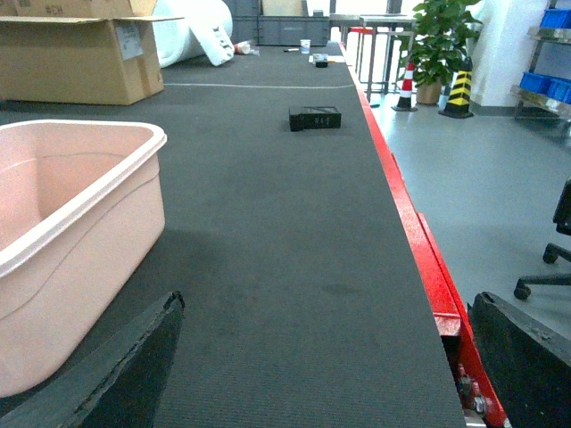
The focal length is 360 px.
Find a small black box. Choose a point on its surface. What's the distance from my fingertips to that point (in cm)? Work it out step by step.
Where the fingertips would meet: at (322, 303), depth ≈ 10.1 cm
Small black box: at (304, 118), depth ≈ 92.8 cm
Ahead = object depth − fingertip depth = 92.8 − 10.1 = 82.7 cm
Right of the fingertips ≈ 2.7 cm
Down from the fingertips ≈ -29.3 cm
Total distance = √(ahead² + right² + down²) = √(82.7² + 2.7² + (-29.3)²) = 87.8 cm
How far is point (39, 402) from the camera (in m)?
0.066
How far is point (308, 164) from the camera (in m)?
0.745
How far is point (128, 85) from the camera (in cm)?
114.9
